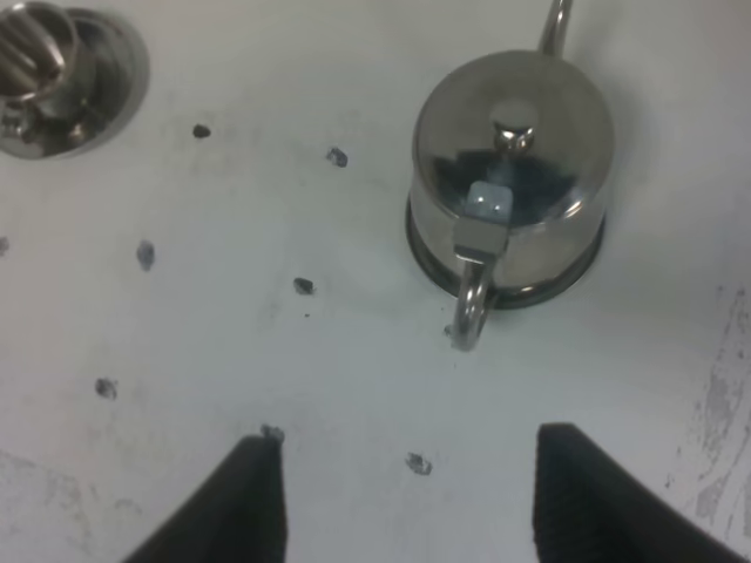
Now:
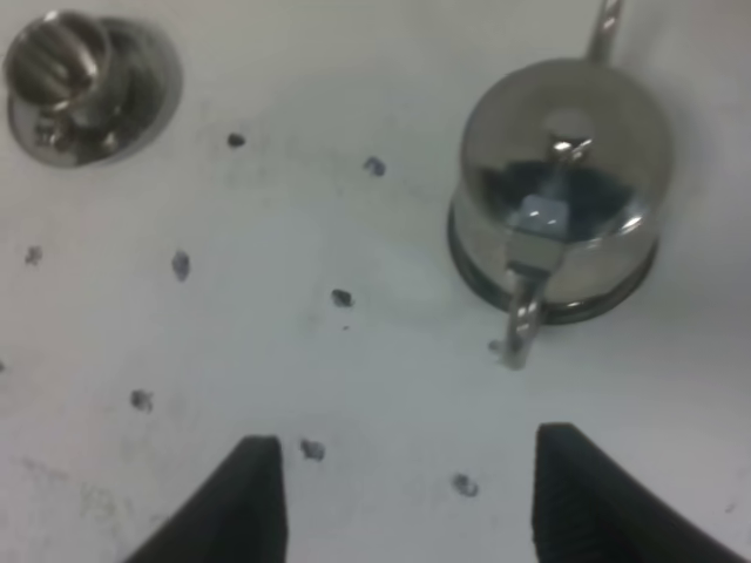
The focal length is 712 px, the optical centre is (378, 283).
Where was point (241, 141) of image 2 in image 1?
[206, 132]
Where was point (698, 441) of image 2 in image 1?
[644, 421]
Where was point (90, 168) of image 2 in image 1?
[56, 159]
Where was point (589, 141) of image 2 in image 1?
[532, 130]
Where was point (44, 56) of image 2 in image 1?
[10, 48]
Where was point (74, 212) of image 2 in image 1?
[40, 203]
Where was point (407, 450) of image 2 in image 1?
[366, 433]
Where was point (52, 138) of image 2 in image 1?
[18, 130]
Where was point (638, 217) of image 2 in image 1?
[579, 202]
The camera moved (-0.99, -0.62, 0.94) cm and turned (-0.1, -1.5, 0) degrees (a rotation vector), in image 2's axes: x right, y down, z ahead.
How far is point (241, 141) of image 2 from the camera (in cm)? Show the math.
Same point in image 1: (206, 132)
Lens distortion: small
Corrected for the turn = (206, 132) rotated by (0.1, 1.5, 0) degrees = (226, 132)
Shift in x = 226 − 241 = -15 px
Pixels from centre = 226 − 378 = -152 px
Depth = (focal length × move right − pixels from centre × move ahead) ÷ shift = (712 × (-0.99) − (-152) × 0.94) ÷ (-15) = (-704.88 − (-142.88)) ÷ (-15) = -562 ÷ (-15) = 37.5 cm
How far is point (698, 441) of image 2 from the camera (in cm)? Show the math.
Same point in image 1: (644, 421)
Lens distortion: small
Corrected for the turn = (644, 421) rotated by (0.1, 1.5, 0) degrees = (665, 421)
Shift in x = 665 − 698 = -33 px
Pixels from centre = 665 − 378 = 287 px
Depth = (focal length × move right − pixels from centre × move ahead) ÷ shift = (712 × (-0.99) − 287 × 0.94) ÷ (-33) = (-704.88 − 269.78) ÷ (-33) = -974.66 ÷ (-33) = 29.5 cm
